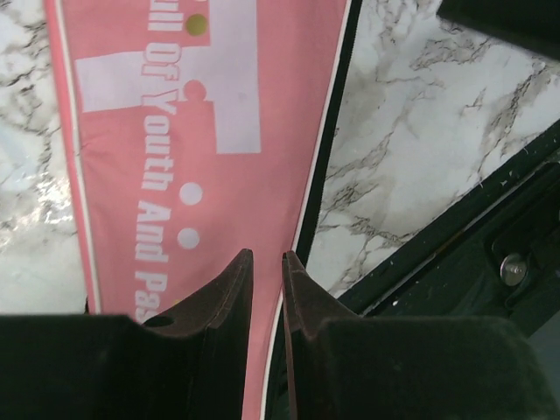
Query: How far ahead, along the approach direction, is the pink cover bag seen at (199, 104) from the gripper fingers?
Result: 3 in
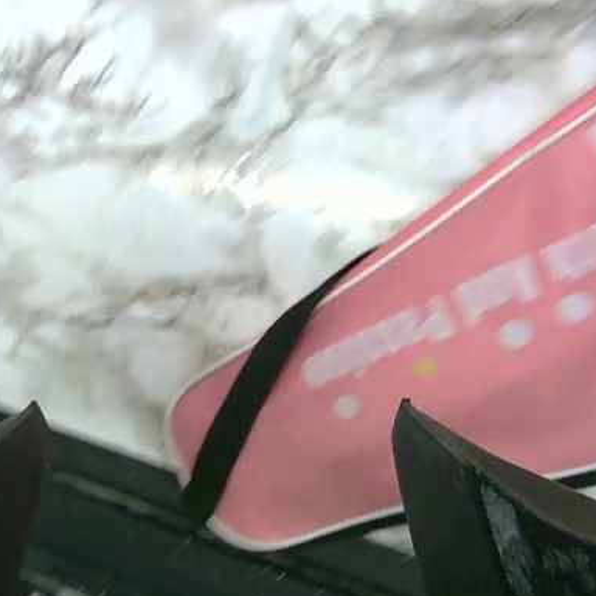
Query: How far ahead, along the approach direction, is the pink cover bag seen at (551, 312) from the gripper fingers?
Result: 3 in
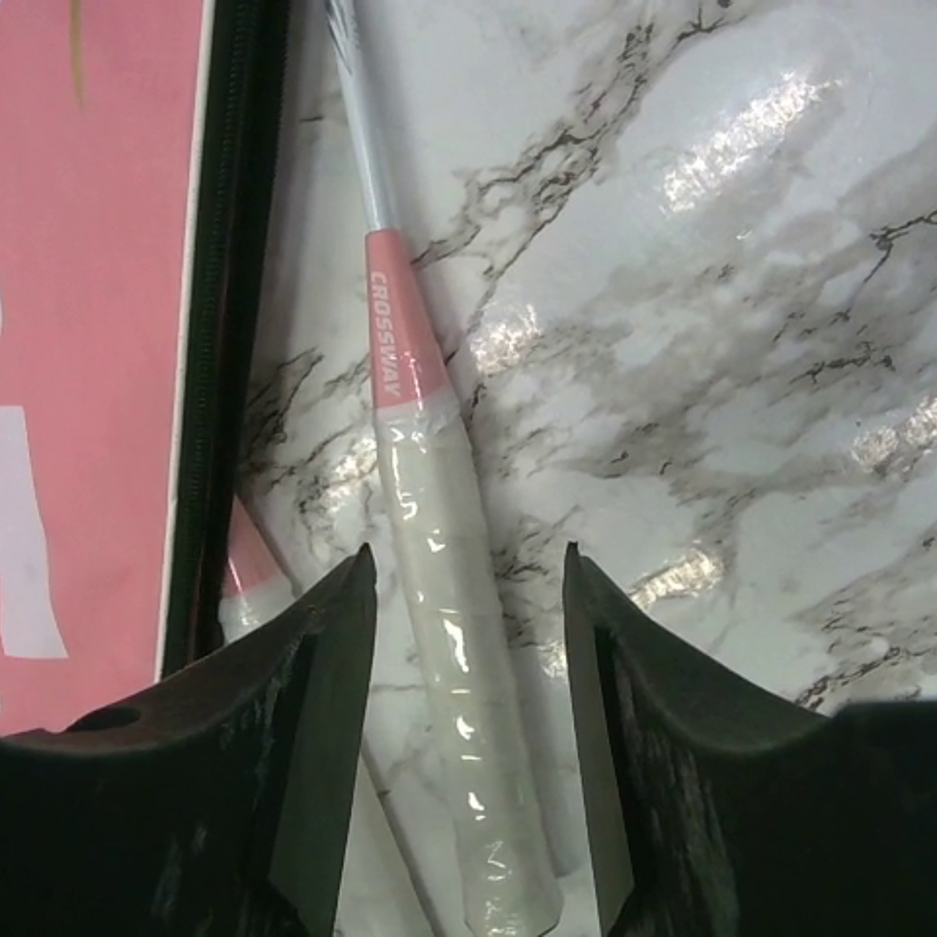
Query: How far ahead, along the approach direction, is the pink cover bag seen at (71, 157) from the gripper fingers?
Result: 5 in
